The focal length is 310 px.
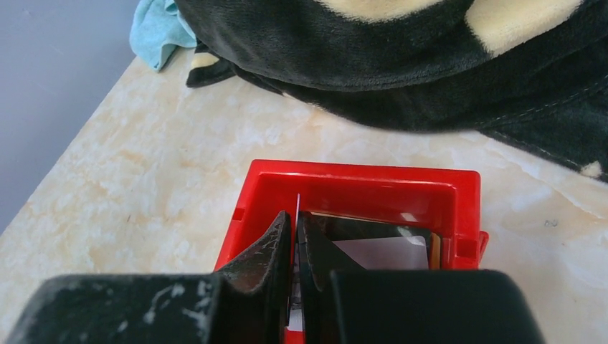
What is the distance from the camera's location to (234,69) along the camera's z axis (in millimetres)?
350

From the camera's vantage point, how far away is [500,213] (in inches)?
7.53

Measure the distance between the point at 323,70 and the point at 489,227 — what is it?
14.1 cm

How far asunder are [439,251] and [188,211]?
0.724 feet

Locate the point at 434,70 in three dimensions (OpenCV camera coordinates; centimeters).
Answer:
(6.9, -5.5, 16.4)

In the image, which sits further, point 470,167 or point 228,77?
point 228,77

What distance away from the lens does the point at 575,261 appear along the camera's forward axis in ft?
0.546

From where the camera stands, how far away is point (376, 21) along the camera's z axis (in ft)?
0.475

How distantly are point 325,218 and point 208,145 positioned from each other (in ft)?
0.573

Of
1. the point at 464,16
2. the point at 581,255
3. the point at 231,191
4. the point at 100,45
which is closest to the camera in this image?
the point at 464,16

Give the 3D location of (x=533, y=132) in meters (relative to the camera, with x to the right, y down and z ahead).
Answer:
(0.148, -0.027, 0.198)

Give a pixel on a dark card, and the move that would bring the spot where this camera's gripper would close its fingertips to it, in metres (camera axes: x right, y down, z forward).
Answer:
(359, 228), offset (0.039, 0.014, 0.047)

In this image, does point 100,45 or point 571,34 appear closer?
point 571,34

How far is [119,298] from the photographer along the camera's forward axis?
32mm

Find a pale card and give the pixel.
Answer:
[380,254]

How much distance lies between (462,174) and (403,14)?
7.7 cm

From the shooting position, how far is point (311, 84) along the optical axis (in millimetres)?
211

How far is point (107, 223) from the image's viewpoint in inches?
13.05

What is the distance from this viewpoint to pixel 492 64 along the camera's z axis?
16.7 centimetres
